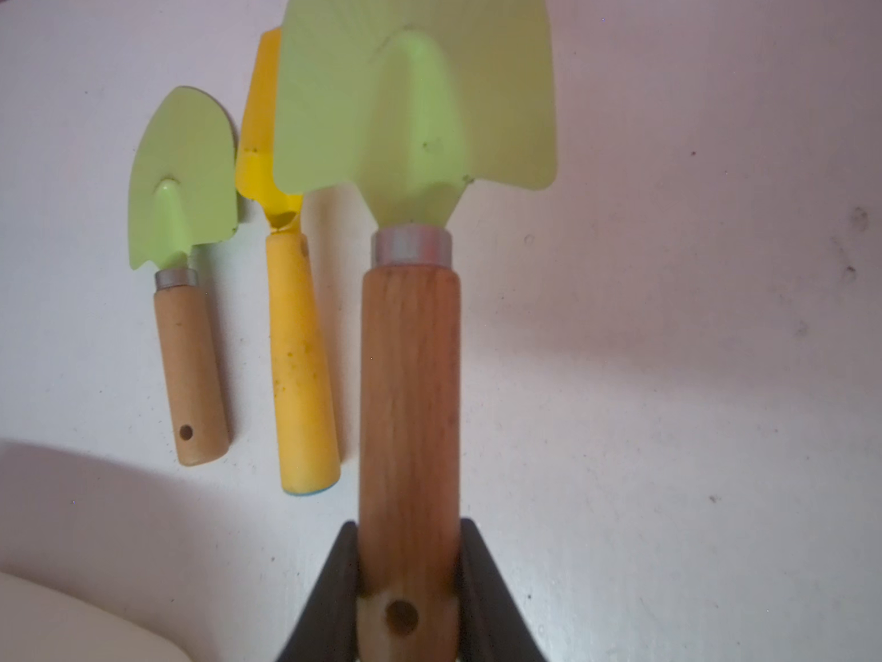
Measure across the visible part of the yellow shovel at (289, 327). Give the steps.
Actual size ≈ 17.6 cm
Edges: (253, 75), (313, 493)
Size in the image = √((313 − 253)² + (493 − 75)²) = 422 px
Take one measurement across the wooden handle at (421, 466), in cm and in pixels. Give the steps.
Actual size ≈ 2.0 cm
Edges: (360, 466), (458, 466)
Size in the image = 458 − 360 = 98 px
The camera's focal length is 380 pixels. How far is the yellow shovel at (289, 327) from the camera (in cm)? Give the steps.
Depth = focal length × actual size ÷ size in the image = 380 × 17.6 ÷ 422 = 15.8 cm
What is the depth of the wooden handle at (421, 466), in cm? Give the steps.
Depth = focal length × actual size ÷ size in the image = 380 × 2.0 ÷ 98 = 7.8 cm
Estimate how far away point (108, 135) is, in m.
0.23
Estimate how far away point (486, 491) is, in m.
0.16
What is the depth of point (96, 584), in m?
0.22
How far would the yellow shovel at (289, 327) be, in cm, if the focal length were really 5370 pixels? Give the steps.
Depth = focal length × actual size ÷ size in the image = 5370 × 17.6 ÷ 422 = 224.0 cm
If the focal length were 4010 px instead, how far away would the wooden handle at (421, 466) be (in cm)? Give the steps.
Depth = focal length × actual size ÷ size in the image = 4010 × 2.0 ÷ 98 = 81.8 cm
